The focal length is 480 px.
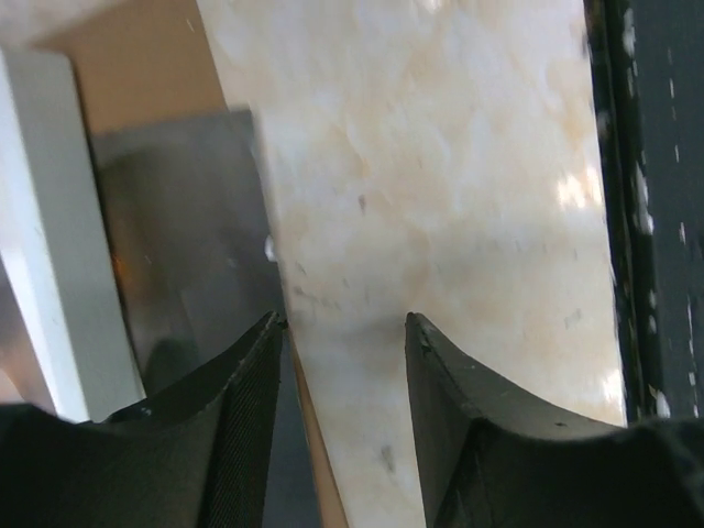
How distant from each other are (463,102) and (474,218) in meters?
0.03

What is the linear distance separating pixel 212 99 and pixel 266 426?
10.3 centimetres

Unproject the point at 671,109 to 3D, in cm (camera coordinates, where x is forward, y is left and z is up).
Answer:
(12.0, -8.1, 3.9)

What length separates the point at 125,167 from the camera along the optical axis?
0.17 metres

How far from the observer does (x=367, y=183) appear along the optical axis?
0.15 meters

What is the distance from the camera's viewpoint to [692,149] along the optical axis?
0.12 meters

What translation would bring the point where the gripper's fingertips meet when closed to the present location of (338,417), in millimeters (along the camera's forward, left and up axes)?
(22, 3, -36)

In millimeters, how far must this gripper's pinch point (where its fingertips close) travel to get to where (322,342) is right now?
19

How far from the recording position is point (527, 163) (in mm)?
134

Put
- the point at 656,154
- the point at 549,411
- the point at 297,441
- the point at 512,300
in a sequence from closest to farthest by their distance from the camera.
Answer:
the point at 549,411
the point at 656,154
the point at 512,300
the point at 297,441

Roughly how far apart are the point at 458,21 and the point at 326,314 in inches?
3.83

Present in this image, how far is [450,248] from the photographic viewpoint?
14.6 centimetres

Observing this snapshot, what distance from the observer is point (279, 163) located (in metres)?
0.15

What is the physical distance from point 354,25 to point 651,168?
3.55 inches

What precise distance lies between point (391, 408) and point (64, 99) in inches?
5.99

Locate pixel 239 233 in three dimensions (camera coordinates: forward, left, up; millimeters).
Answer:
(162, 39, 10)

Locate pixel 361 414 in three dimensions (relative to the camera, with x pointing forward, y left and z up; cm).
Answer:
(16.8, -0.3, -5.3)

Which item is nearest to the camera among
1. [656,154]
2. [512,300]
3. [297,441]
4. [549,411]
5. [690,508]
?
[690,508]

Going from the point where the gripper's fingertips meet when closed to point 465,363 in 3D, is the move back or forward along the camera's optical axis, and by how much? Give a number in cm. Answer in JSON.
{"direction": "back", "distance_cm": 4.2}

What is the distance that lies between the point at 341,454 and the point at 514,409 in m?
0.11

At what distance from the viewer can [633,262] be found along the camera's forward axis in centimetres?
13.2

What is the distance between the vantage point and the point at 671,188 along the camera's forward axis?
124 mm

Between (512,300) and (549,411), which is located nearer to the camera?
(549,411)

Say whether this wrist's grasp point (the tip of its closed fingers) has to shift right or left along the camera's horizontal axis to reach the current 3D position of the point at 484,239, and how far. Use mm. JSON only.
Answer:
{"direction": "right", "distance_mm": 42}

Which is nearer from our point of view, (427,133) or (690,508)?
(690,508)

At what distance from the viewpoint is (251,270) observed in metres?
0.16
